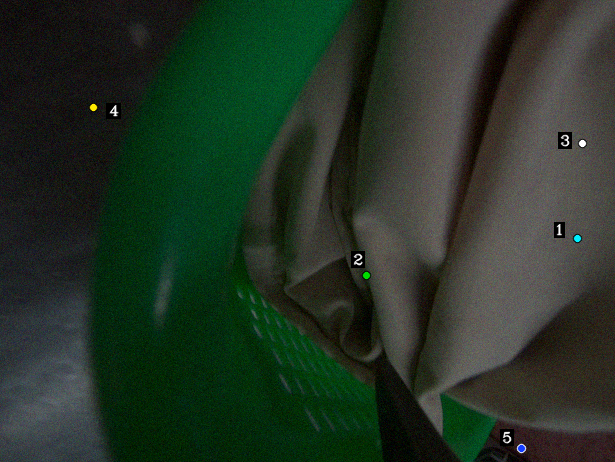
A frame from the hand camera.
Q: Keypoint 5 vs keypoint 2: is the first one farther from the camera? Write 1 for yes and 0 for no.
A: 1
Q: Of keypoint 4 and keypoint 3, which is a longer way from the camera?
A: Keypoint 4
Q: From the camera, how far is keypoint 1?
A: Approx. 7.5 cm
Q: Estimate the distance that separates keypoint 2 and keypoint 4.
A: Approx. 11.8 cm
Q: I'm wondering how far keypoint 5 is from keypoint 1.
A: Approx. 74.4 cm
